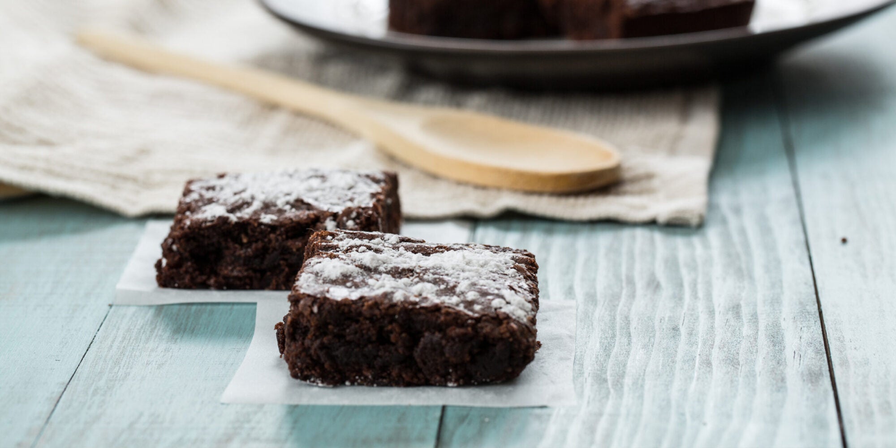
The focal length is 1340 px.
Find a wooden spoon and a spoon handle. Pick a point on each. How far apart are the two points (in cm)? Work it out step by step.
Wooden spoon: pixel (404, 125), depth ~ 59.1 cm
Spoon handle: pixel (229, 79), depth ~ 64.8 cm
Gap in the image plane ~ 9.1 cm
Depth gap = 64.8 - 59.1 = 5.7 cm
Straight-line distance = sqrt(gap in the image plane**2 + depth gap**2) = sqrt(9.1**2 + 5.7**2) = 10.7 cm
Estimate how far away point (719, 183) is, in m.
0.563
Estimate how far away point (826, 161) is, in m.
0.577
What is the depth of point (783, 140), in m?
0.600
